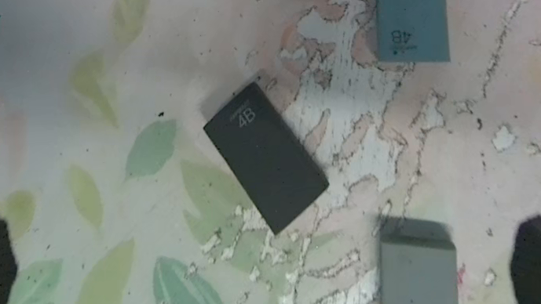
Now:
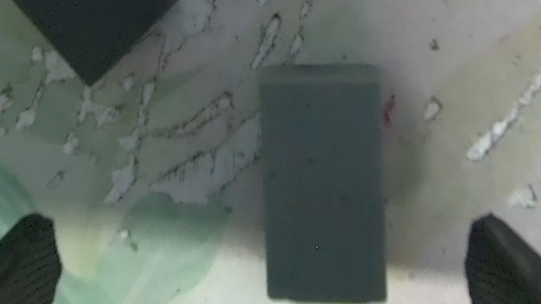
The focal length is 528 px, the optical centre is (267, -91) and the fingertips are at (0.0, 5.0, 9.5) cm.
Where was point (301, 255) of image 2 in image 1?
out of view
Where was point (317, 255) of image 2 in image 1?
out of view
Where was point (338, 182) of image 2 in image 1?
out of view
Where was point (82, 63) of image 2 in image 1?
[273, 219]
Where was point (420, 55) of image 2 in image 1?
[481, 238]
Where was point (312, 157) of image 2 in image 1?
[412, 298]
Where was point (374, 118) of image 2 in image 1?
[453, 278]
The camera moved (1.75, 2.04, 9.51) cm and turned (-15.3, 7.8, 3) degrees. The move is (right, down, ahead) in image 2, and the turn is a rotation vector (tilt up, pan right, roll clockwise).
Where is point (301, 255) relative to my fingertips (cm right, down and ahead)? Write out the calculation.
Match in image 1: out of view, so can't triangulate
Depth by eye: about 10.5 cm
Right of the camera: about 0.7 cm
Down from the camera: about 6.4 cm
From the fingertips = (right, down, depth) - fingertips = (0.7, 6.4, 10.5) - (0.0, 5.0, 9.5) = (0.7, 1.4, 1.0) cm
Is that point where the fingertips would close? maybe
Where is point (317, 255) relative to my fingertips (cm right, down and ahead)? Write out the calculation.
Match in image 1: out of view, so can't triangulate
Depth by eye: about 10.5 cm
Right of the camera: about 1.0 cm
Down from the camera: about 6.4 cm
From the fingertips = (right, down, depth) - fingertips = (1.0, 6.4, 10.5) - (0.0, 5.0, 9.5) = (1.0, 1.4, 1.0) cm
Is that point where the fingertips would close? maybe
